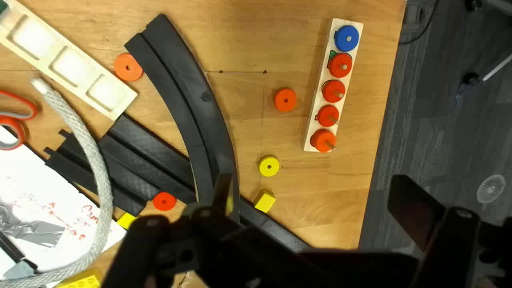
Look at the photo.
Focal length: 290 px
If the orange disc located at (127, 67) is dragged toward the blue disc located at (347, 34), which side of the orange disc located at (127, 67) leads, right or left?
Answer:
right
If the image were mistakenly rotated 180 degrees, which side of centre would the blue disc located at (347, 34) land on, left or right?
Answer:
left
